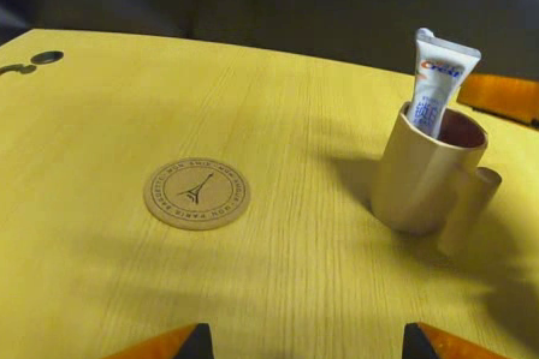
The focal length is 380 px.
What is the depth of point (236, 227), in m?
0.296
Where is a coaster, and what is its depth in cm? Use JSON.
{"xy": [196, 193], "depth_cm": 31.7}
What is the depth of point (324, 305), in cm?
25.1
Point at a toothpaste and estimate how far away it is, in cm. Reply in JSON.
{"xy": [437, 83], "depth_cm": 27.5}
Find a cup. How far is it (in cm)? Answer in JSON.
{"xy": [427, 173], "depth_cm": 28.3}
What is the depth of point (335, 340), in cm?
22.8
